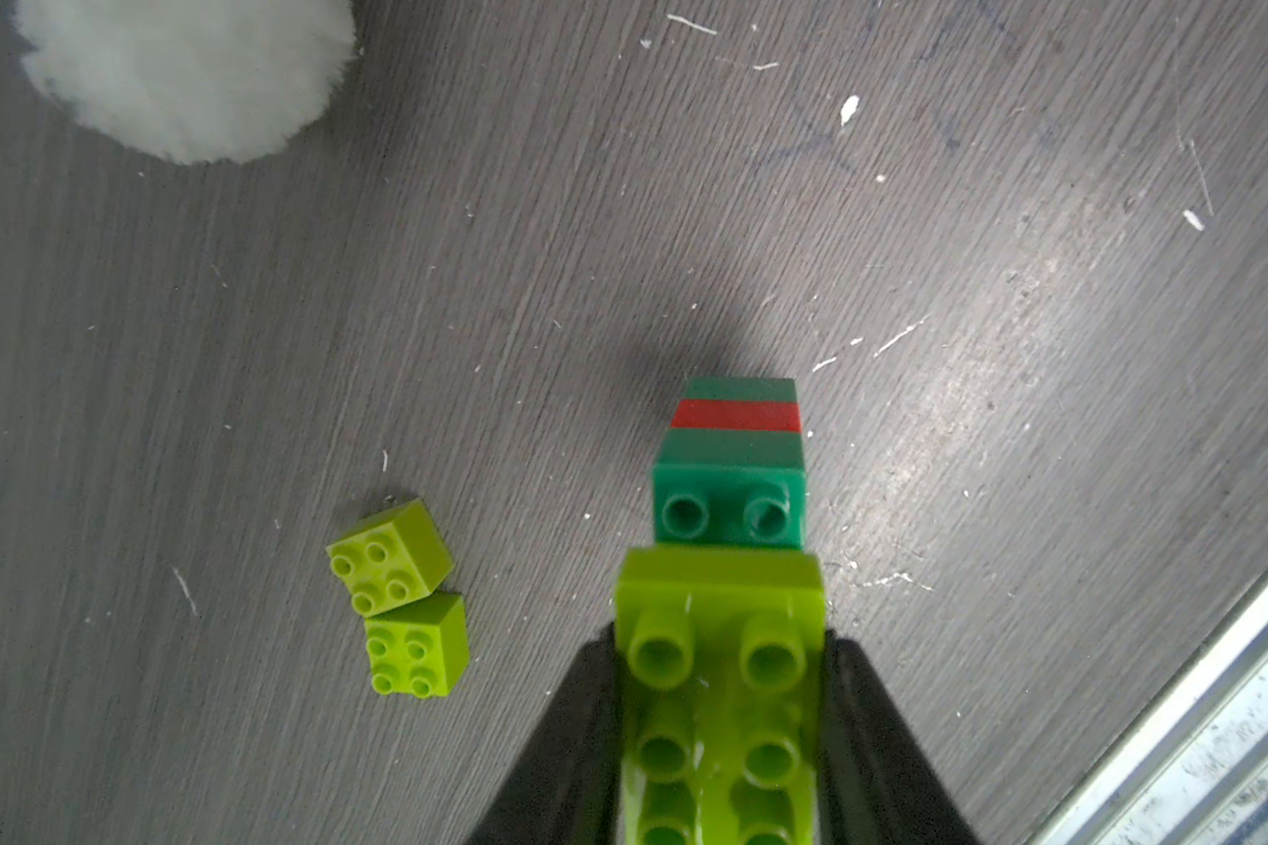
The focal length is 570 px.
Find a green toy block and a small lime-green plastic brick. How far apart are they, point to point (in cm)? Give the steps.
Green toy block: pixel (394, 561), depth ≈ 22.0 cm
Small lime-green plastic brick: pixel (417, 636), depth ≈ 22.4 cm
Difference in the image plane ≈ 3.0 cm
Depth difference = 22.4 - 22.0 = 0.4 cm
Straight-line distance = √(difference in the image plane² + depth difference²) = √(3.0² + 0.4²) = 3.0 cm
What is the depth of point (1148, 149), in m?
0.181
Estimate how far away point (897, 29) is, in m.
0.179
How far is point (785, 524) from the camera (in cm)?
9.8
